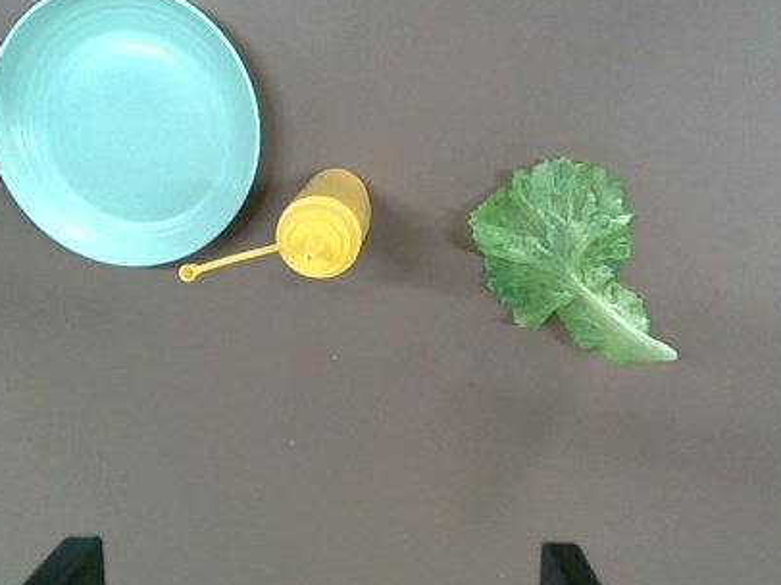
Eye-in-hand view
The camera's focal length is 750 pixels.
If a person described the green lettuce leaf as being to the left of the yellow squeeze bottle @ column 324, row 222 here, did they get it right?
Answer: no
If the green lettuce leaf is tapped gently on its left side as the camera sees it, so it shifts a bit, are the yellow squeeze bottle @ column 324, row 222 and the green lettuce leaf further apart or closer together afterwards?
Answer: further apart
